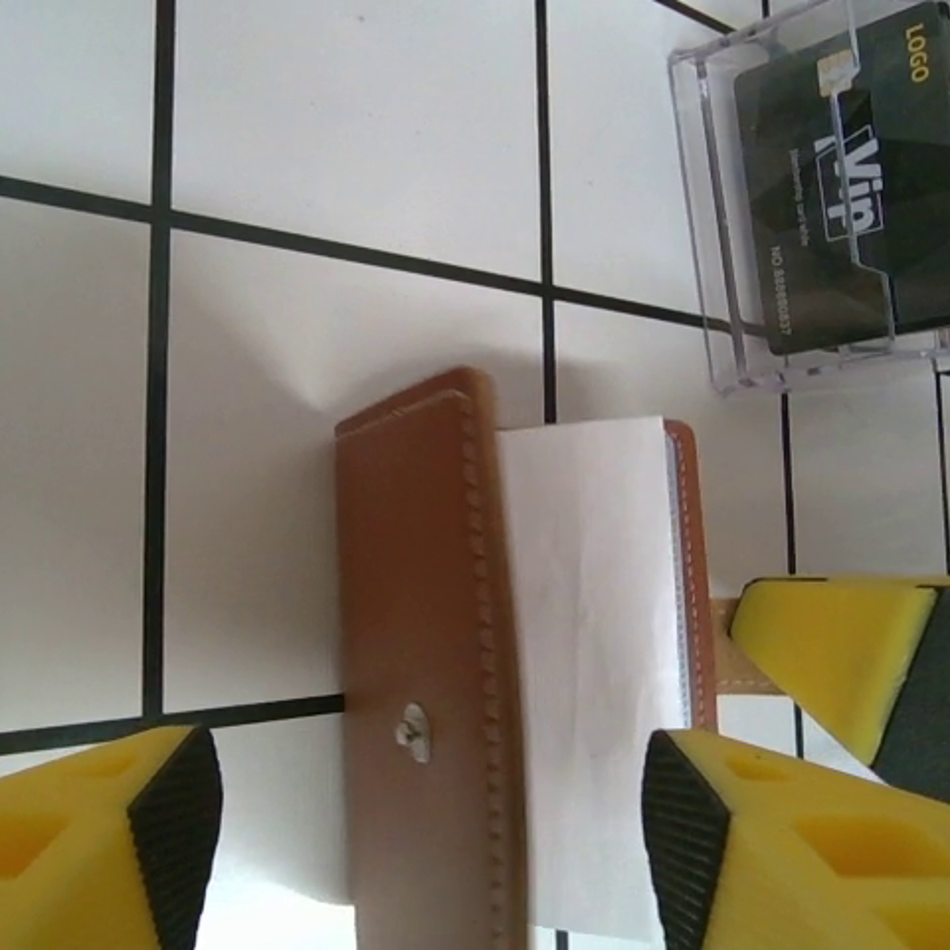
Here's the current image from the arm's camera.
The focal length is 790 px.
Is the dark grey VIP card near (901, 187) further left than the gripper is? No.
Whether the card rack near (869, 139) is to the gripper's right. Yes.
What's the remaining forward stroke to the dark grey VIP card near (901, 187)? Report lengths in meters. About 0.162 meters.
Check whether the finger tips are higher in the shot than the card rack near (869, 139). No.
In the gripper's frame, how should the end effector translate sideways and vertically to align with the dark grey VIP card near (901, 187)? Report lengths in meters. Right 0.132 meters, up 0.049 meters.
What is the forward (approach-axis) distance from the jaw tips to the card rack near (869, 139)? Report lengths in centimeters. About 17.1 centimeters.
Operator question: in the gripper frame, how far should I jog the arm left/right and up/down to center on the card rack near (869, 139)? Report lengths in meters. Right 0.125 meters, up 0.061 meters.
